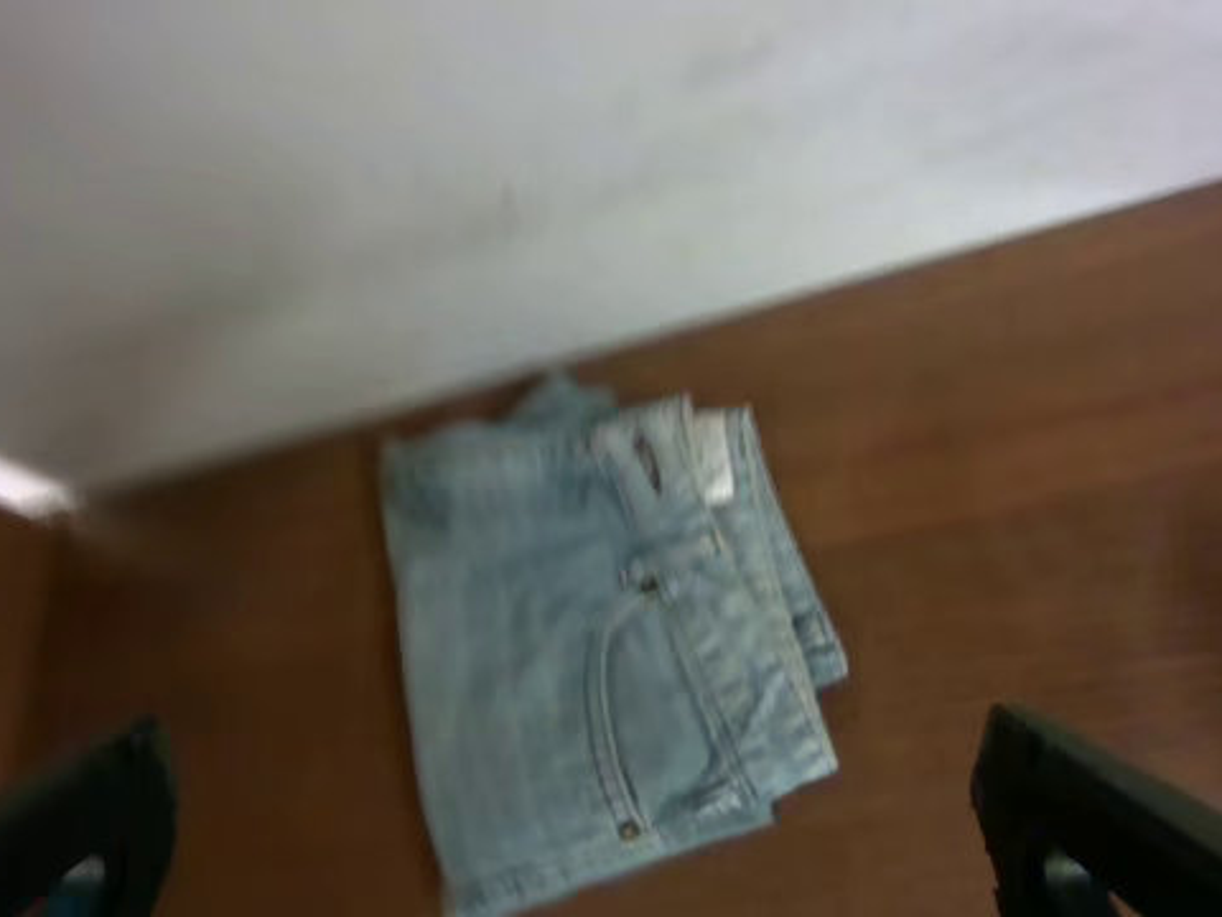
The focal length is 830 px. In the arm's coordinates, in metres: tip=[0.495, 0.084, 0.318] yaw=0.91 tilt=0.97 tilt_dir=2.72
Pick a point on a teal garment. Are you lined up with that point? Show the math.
Teal garment: at (619, 640)
Going straight down, the gripper lands at: (815, 852)
Gap right in the image ≈ -0.080 m
Gap up in the image ≈ 0.095 m
Image right, in the arm's axes = (cos(yaw), sin(yaw)) = (cos(0.91), sin(0.91)) = (0.614, 0.790)
Image up, in the arm's axes = (-sin(yaw), cos(yaw)) = (-0.790, 0.614)
Move = gap right × image right + gap up × image up = -0.080 × (0.614, 0.790) + 0.095 × (-0.790, 0.614) = (-0.124, -0.005) m
New position = tip + move = (0.495, 0.084) + (-0.124, -0.005) = (0.371, 0.079) m
Length of the move = √((-0.124)² + (-0.005)²) = 0.124 m
Lined up (within 0.02 m)? 0.124 ≥ 0.02, so no
